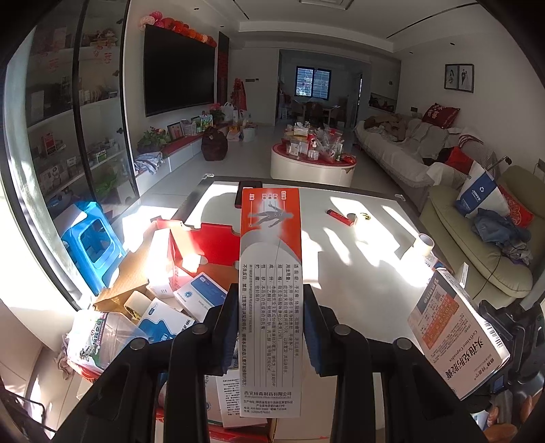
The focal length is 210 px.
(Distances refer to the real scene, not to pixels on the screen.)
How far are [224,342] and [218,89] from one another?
4.271 meters

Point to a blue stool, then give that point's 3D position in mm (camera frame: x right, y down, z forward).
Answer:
[92, 239], at (-1147, 25, 997)

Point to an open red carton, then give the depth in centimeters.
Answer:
(208, 239), 35.0 centimeters

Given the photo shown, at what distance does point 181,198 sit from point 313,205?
141.3cm

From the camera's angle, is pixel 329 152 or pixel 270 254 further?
pixel 329 152

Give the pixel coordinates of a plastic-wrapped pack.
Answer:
(99, 337)

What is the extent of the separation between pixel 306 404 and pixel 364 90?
6.035m

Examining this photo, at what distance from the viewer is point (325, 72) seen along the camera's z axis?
4690mm

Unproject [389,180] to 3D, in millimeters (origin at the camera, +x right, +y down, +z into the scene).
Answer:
(1538, -701, 2301)

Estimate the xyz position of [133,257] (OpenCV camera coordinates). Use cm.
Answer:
(-21.7, 3.6, 28.4)

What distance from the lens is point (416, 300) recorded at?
0.328 meters

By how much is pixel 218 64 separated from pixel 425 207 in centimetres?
394.3

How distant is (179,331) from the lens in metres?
0.220

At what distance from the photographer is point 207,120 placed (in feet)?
8.919

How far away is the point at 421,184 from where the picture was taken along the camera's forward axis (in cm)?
139.9

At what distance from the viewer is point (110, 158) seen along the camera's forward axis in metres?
1.140

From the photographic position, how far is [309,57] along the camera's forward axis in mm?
4277

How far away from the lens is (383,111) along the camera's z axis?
155.05 inches

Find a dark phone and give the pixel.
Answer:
(238, 198)

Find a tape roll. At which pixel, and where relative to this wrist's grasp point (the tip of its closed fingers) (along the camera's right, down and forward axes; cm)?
(426, 243), offset (37.7, -1.6, 26.8)

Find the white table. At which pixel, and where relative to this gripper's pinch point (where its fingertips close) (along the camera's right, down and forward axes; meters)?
[358, 245], offset (0.208, -0.010, 0.326)

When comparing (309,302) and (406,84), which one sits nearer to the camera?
(309,302)

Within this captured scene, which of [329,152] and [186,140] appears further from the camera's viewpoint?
[186,140]
